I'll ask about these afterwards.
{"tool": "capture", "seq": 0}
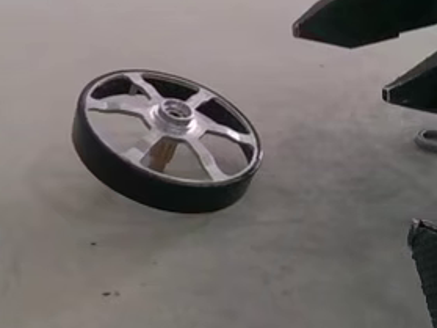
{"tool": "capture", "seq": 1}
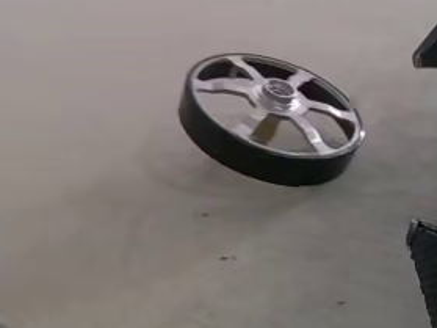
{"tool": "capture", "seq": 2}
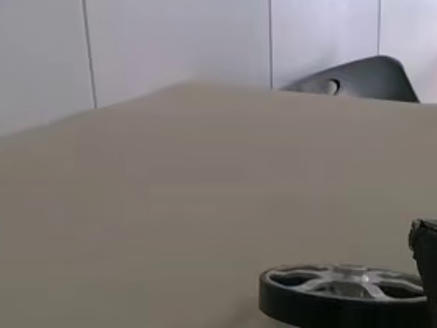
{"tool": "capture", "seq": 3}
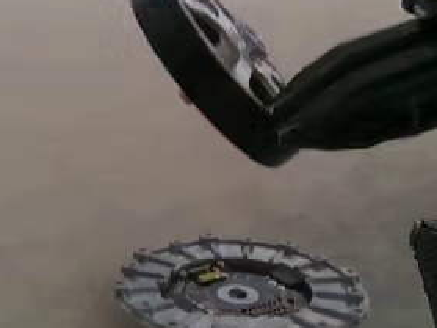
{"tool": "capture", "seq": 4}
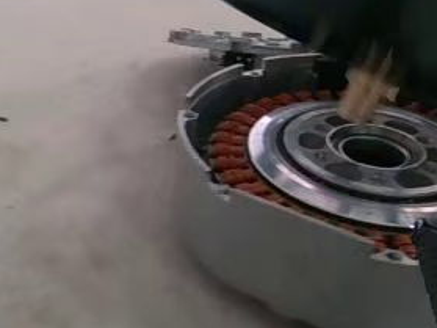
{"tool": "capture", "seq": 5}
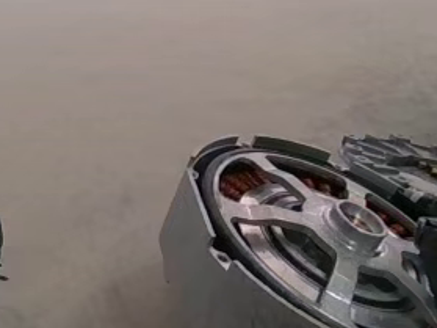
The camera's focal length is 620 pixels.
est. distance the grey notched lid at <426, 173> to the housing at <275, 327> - 9.1 cm.
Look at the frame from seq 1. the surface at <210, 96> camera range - 30.8 cm.
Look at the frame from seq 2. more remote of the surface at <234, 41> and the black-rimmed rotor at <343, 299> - The surface at <234, 41>.
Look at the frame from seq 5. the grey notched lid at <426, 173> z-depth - 19.2 cm.
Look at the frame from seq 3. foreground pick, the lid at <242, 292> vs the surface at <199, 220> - The lid at <242, 292>.
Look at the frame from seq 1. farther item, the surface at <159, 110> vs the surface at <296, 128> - The surface at <159, 110>.
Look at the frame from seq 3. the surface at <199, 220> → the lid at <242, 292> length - 6.2 cm.
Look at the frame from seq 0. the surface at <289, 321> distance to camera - 19.1 cm.
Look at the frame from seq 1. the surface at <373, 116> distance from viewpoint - 31.6 cm.
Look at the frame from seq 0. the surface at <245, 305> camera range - 19.6 cm.
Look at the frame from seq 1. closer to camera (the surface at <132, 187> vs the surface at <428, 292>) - The surface at <428, 292>.
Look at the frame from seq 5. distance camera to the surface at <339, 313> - 12.3 cm.
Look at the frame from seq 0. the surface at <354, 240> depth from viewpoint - 23.2 cm.
